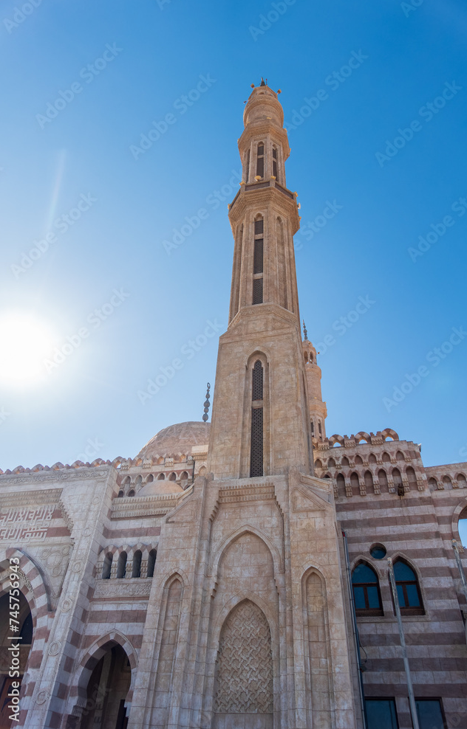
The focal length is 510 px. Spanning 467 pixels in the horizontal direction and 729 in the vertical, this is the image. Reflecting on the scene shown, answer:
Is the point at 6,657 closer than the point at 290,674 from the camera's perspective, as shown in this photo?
No

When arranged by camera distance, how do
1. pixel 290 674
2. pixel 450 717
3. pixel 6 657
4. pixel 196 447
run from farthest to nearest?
pixel 196 447 → pixel 6 657 → pixel 450 717 → pixel 290 674

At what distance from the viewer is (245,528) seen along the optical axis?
54.1 feet

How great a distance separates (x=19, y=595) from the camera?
20.9 metres

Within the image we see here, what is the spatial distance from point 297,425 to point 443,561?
776cm

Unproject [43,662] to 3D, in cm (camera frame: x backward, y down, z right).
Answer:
(-1688, 983, -625)

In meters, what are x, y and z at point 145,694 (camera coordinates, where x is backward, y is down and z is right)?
(-13.97, 9.00, -2.38)

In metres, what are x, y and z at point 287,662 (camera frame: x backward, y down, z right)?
(-13.63, 7.92, 1.44)

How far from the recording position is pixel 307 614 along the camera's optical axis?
46.6 feet

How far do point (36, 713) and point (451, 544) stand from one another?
1569 cm

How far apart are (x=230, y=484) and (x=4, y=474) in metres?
12.6

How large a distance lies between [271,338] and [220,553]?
908 centimetres

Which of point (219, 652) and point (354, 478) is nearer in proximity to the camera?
point (219, 652)

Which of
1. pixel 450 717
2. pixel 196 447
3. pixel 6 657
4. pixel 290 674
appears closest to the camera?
pixel 290 674

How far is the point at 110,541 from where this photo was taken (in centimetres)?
2028

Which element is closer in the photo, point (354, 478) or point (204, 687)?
point (204, 687)

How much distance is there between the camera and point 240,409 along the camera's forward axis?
65.5ft

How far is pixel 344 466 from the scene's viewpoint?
921 inches

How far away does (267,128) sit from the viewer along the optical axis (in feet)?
98.8

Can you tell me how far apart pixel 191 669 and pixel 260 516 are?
476cm

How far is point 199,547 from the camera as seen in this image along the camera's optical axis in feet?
53.5

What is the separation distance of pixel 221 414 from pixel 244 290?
6692mm

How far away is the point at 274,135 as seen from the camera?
30258 mm
